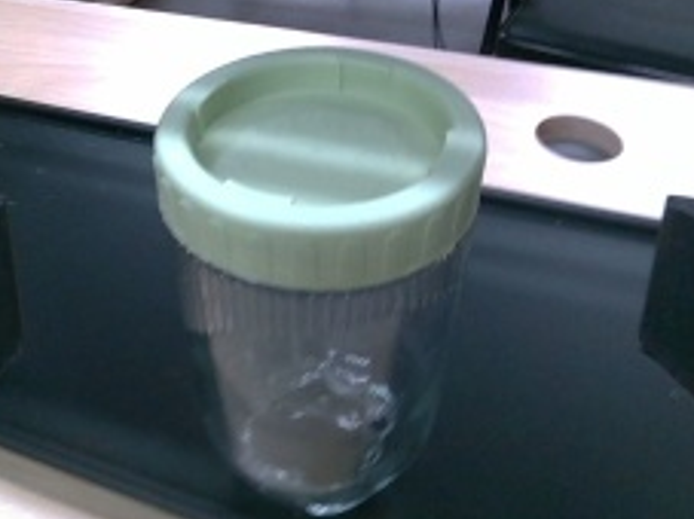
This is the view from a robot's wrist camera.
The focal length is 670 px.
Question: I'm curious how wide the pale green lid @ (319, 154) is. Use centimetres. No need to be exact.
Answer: 7 centimetres wide.

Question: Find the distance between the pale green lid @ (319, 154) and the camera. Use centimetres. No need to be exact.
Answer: Depth: 16 centimetres.

